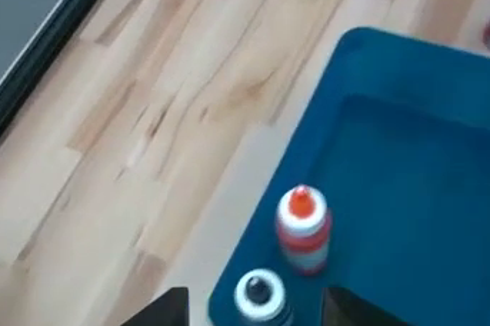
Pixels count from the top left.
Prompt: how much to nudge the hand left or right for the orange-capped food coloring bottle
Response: right: 4.0 cm

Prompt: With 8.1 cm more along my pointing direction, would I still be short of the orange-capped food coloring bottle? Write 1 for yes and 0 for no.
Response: 1

